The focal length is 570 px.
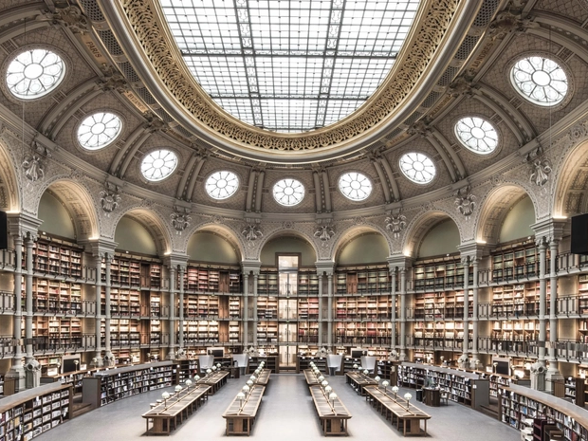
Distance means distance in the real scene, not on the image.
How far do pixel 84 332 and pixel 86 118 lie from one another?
30.4 feet

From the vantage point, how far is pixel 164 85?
66.8 feet

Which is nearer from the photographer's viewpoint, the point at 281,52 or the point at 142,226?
the point at 281,52

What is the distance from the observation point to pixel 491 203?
2454 centimetres

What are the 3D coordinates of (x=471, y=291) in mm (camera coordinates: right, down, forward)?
(8219, 3290, 26349)

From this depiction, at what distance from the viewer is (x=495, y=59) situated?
1810 cm

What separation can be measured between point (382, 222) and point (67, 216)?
15.8 m

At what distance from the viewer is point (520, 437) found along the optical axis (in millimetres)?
15475

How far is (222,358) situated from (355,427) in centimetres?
1358

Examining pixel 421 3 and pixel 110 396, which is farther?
pixel 110 396

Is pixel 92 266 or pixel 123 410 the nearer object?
pixel 123 410

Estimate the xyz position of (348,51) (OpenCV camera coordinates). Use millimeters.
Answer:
(2002, -6207, 20836)

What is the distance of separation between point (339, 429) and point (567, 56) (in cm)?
1239

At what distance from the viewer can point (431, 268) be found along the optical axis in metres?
29.1

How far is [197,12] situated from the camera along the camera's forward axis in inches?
720

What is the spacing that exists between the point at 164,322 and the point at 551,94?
800 inches

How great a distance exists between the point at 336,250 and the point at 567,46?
59.7 feet

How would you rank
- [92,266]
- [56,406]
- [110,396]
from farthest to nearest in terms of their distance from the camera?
[92,266] > [110,396] > [56,406]

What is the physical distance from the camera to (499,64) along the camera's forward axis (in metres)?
18.4

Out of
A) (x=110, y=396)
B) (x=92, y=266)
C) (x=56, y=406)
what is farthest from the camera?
(x=92, y=266)

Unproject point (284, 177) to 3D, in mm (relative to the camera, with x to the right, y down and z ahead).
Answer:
(-490, -2306, 30544)

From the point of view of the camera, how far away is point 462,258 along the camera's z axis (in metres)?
25.9

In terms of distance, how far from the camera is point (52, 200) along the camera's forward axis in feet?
76.3
